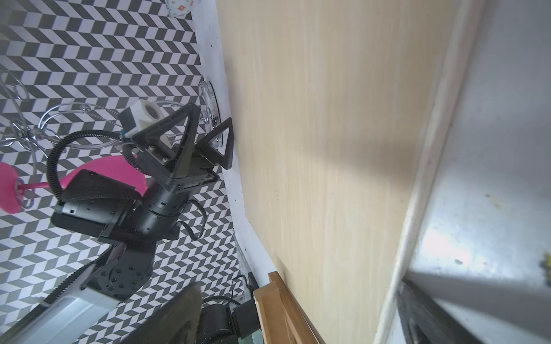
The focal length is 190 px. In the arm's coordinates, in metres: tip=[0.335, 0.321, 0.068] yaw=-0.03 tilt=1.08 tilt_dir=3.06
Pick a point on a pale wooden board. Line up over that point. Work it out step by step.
Pale wooden board: pixel (333, 69)
Going straight down, the gripper lands at: (355, 250)
Offset right in the image ≈ -0.033 m
Offset up in the image ≈ 0.092 m
Image right, in the arm's axes = (cos(yaw), sin(yaw)) = (cos(-0.03), sin(-0.03)) = (1.000, -0.030)
Image up, in the arm's axes = (-sin(yaw), cos(yaw)) = (0.030, 1.000)
Move = offset right × image right + offset up × image up = -0.033 × (1.000, -0.030) + 0.092 × (0.030, 1.000) = (-0.030, 0.093) m
New position = tip + move = (0.335, 0.321) + (-0.030, 0.093) = (0.305, 0.414) m
Length of the move = √((-0.030)² + 0.093²) = 0.098 m
Lined up before the move (within 0.02 m)? 0.098 ≥ 0.02, so no
